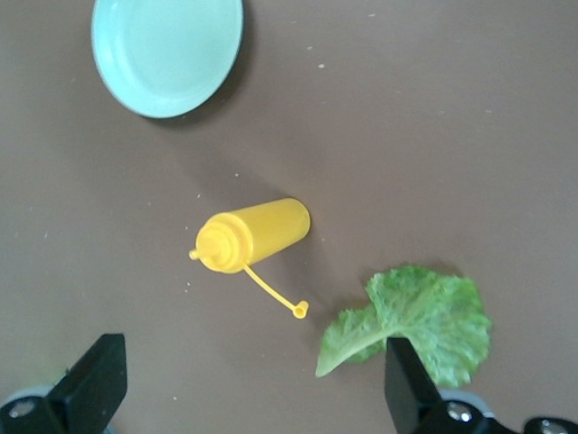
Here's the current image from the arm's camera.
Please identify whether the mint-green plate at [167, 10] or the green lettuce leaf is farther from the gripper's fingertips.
the mint-green plate
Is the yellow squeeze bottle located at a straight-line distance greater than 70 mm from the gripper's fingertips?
yes
